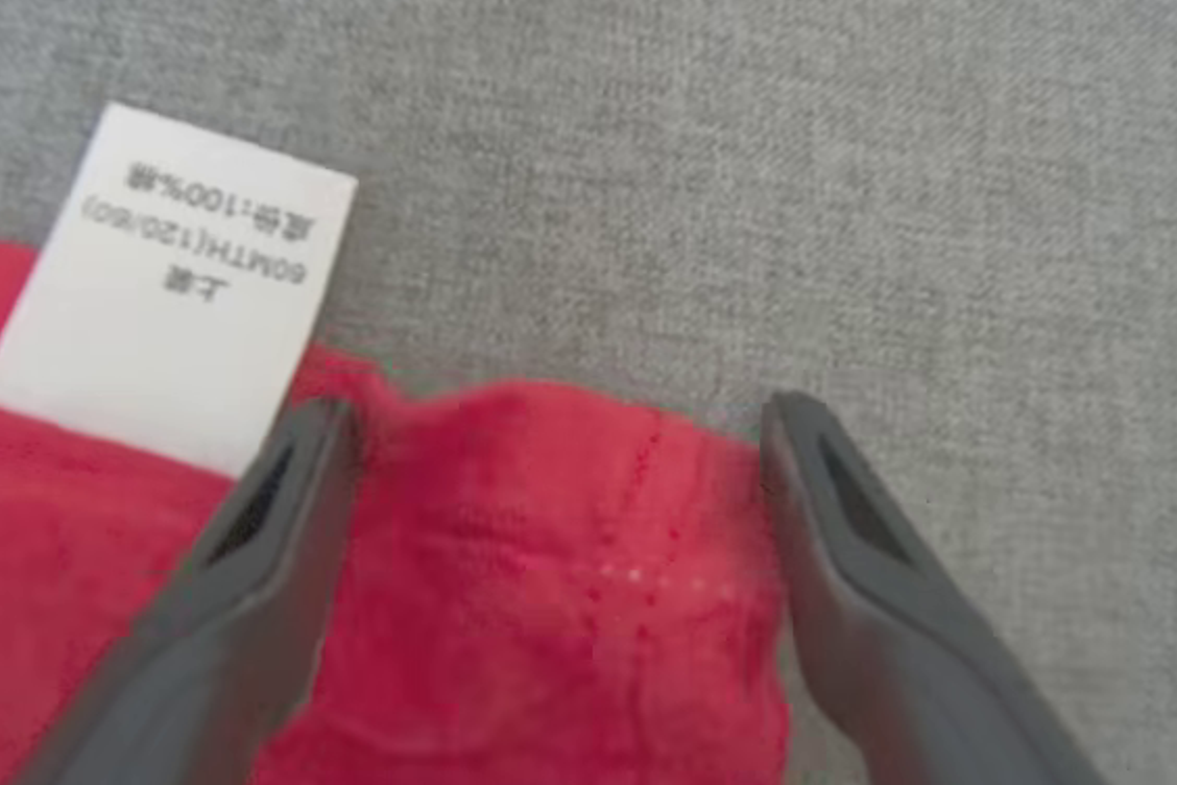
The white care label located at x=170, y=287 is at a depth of 0.099 meters.
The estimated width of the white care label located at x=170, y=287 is 0.027 meters.
